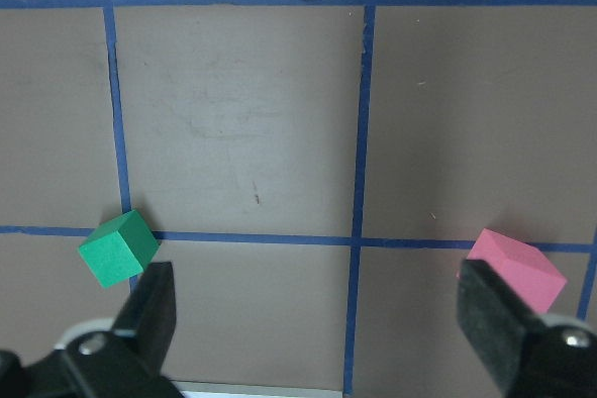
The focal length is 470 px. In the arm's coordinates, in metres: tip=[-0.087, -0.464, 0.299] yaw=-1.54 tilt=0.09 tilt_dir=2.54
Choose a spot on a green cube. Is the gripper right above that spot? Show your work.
Green cube: pixel (117, 252)
Going straight down, the gripper lands at: (317, 107)
Offset right in the picture ≈ -0.189 m
Offset up in the picture ≈ -0.128 m
Picture right, in the arm's axes = (cos(yaw), sin(yaw)) = (cos(-1.54), sin(-1.54)) = (0.031, -1.000)
Picture up, in the arm's axes = (-sin(yaw), cos(yaw)) = (1.000, 0.031)
Move = offset right · picture right + offset up · picture up = -0.189 · (0.031, -1.000) + (-0.128) · (1.000, 0.031) = (-0.134, 0.185) m
New position = tip + move = (-0.087, -0.464) + (-0.134, 0.185) = (-0.221, -0.279) m
Distance to move = √((-0.134)² + 0.185²) = 0.228 m
Lined up (within 0.02 m)? 0.228 ≥ 0.02, so no
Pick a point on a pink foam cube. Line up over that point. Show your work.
Pink foam cube: pixel (523, 267)
Going straight down, the gripper lands at: (317, 107)
Offset right in the picture ≈ 0.183 m
Offset up in the picture ≈ -0.134 m
Picture right, in the arm's axes = (cos(yaw), sin(yaw)) = (cos(-1.54), sin(-1.54)) = (0.031, -1.000)
Picture up, in the arm's axes = (-sin(yaw), cos(yaw)) = (1.000, 0.031)
Move = offset right · picture right + offset up · picture up = 0.183 · (0.031, -1.000) + (-0.134) · (1.000, 0.031) = (-0.128, -0.187) m
New position = tip + move = (-0.087, -0.464) + (-0.128, -0.187) = (-0.215, -0.651) m
Distance to move = √((-0.128)² + (-0.187)²) = 0.227 m
Lined up before the move (within 0.02 m)? 0.227 ≥ 0.02, so no
